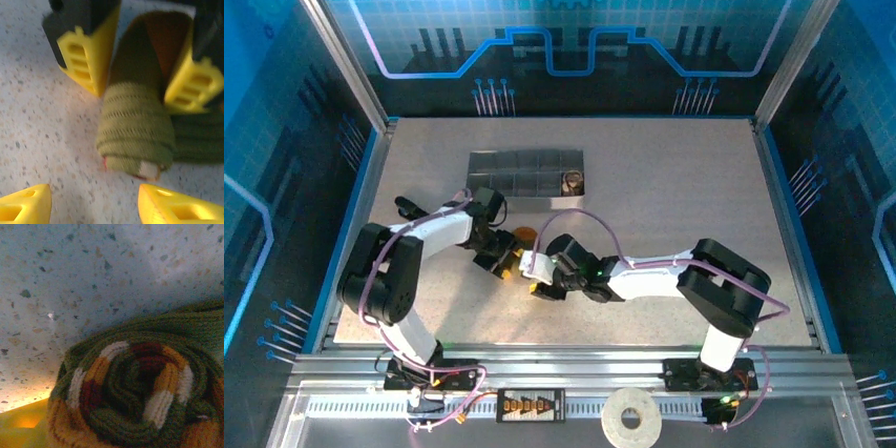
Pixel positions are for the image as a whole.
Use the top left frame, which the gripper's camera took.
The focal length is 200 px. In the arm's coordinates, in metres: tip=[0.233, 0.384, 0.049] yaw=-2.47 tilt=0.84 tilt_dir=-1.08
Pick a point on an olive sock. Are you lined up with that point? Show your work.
Olive sock: pixel (133, 130)
Going straight down, the gripper lands at: (83, 194)
Gap right in the image ≈ 0.021 m
Gap up in the image ≈ 0.033 m
Image right, in the arm's axes = (cos(yaw), sin(yaw)) = (cos(-2.47), sin(-2.47)) = (-0.783, -0.622)
Image up, in the arm's axes = (-sin(yaw), cos(yaw)) = (0.622, -0.783)
Move = gap right * image right + gap up * image up = 0.021 * (-0.783, -0.622) + 0.033 * (0.622, -0.783) = (0.004, -0.039) m
Goal = tip + move = (0.233, 0.384) + (0.004, -0.039) = (0.237, 0.345) m
Distance to move = sqrt(0.004^2 + (-0.039)^2) = 0.039 m
Lined up (within 0.02 m)? 0.039 >= 0.02, so no
